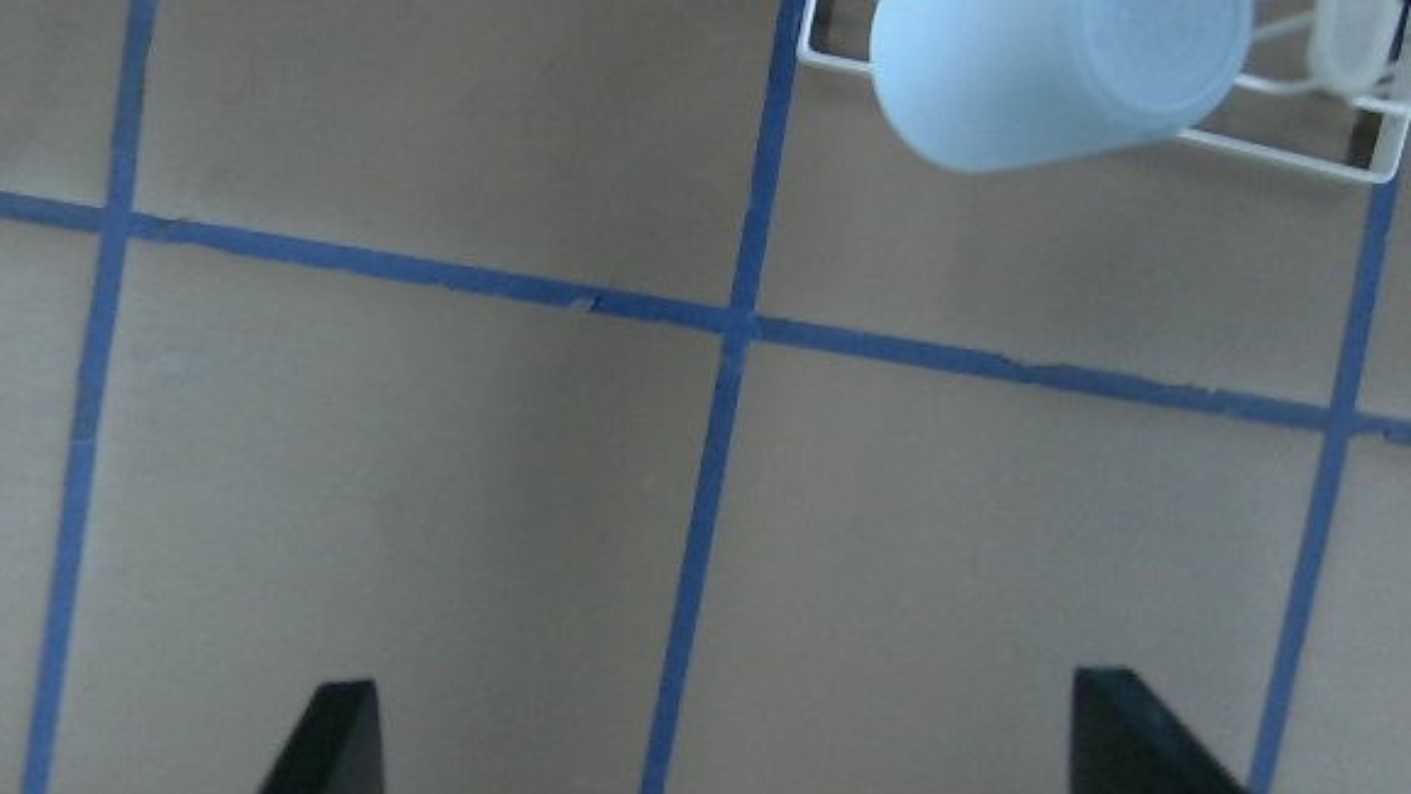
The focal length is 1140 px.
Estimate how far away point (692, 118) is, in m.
0.43
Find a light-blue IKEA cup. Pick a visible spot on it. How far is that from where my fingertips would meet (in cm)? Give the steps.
Where the fingertips would meet: pixel (718, 699), depth ≈ 16.0 cm
Light-blue IKEA cup: pixel (1038, 35), depth ≈ 27.6 cm
Ahead = object depth - fingertip depth = 27.6 - 16.0 = 11.6 cm
Right of the fingertips ≈ 8.6 cm
Down from the fingertips ≈ -12.0 cm
Total distance = sqrt(ahead^2 + right^2 + down^2) = sqrt(11.6^2 + 8.6^2 + (-12.0)^2) = 18.8 cm
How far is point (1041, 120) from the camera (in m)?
0.29
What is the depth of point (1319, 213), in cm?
43.5
